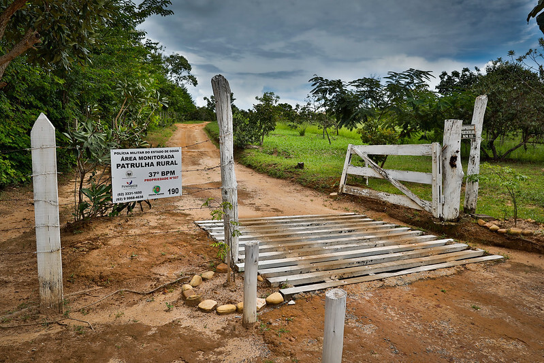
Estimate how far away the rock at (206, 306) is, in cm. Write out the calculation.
Opposite edges: (197, 305), (216, 305)
Real span: about 20.2 cm
Apparent span = 216 - 197 = 19 px
Focal length: about 310 px
Depth = focal length * real span / apparent span = 310 * 20.2 / 19 = 329.6 cm
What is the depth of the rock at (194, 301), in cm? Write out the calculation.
Opposite edges: (185, 300), (202, 300)
Real span: about 18.6 cm
Apparent span = 202 - 185 = 17 px
Depth = focal length * real span / apparent span = 310 * 18.6 / 17 = 339.2 cm
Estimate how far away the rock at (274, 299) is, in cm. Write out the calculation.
Opposite edges: (265, 298), (283, 298)
Real span: about 20.1 cm
Apparent span = 283 - 265 = 18 px
Depth = focal length * real span / apparent span = 310 * 20.1 / 18 = 346.2 cm
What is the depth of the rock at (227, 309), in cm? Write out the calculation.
Opposite edges: (216, 310), (236, 307)
Real span: about 21.9 cm
Apparent span = sqrt((236 - 216)^2 + (310 - 307)^2) = 20 px
Depth = focal length * real span / apparent span = 310 * 21.9 / 20 = 339.4 cm
